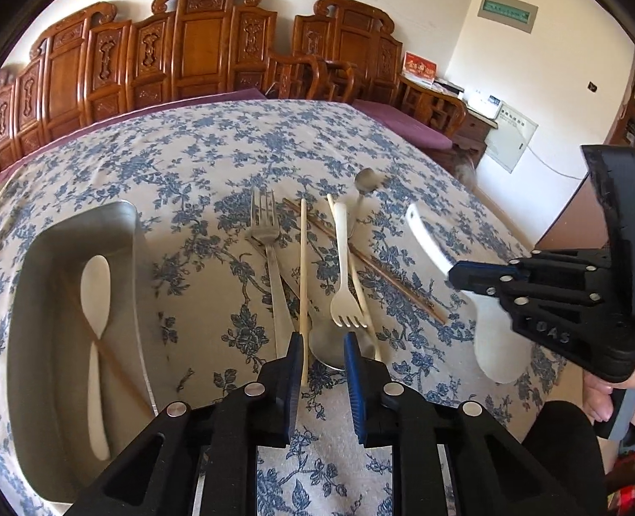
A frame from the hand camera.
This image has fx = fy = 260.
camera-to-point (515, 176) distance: 1.288 meters
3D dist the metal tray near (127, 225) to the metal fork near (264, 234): 0.128 meters
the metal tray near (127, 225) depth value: 0.176 meters
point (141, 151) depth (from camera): 0.325 meters
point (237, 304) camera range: 0.187 meters
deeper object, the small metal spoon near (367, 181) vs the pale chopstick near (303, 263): the small metal spoon
